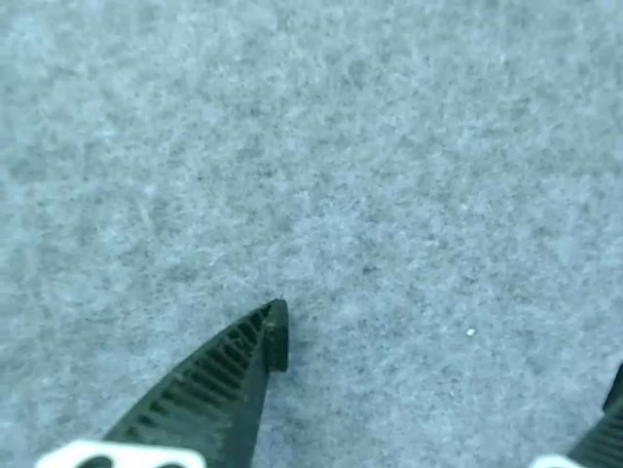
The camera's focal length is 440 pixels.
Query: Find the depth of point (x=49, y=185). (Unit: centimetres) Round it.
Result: 12 cm
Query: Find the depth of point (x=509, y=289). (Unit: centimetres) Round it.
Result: 12 cm
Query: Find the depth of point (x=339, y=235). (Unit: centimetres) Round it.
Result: 12 cm
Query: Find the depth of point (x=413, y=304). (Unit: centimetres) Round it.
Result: 12 cm
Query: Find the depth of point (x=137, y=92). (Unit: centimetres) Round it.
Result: 12 cm
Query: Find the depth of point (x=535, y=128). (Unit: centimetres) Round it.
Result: 12 cm
